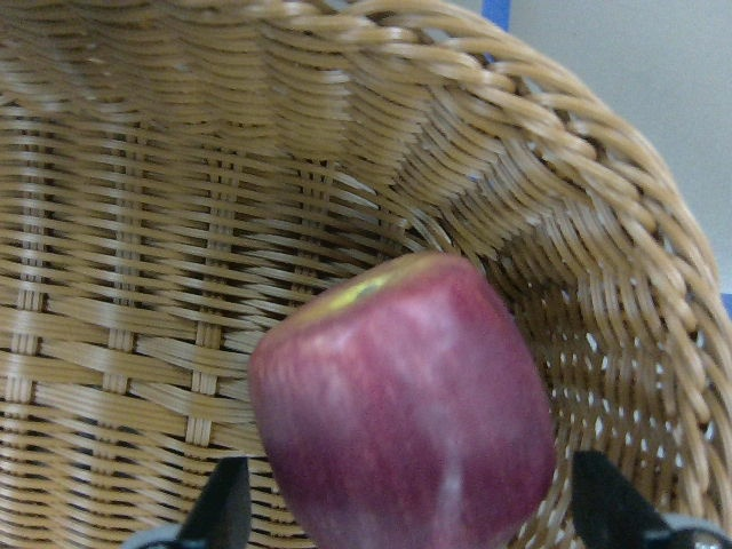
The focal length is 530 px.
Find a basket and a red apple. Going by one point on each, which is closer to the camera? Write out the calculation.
Basket: at (212, 160), depth ≈ 18.3 cm
Red apple: at (400, 403), depth ≈ 12.3 cm
Comparison: 12.3 < 18.3
Closer: red apple
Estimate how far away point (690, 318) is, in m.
0.130
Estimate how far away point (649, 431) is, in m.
0.146
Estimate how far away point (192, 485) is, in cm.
20.0
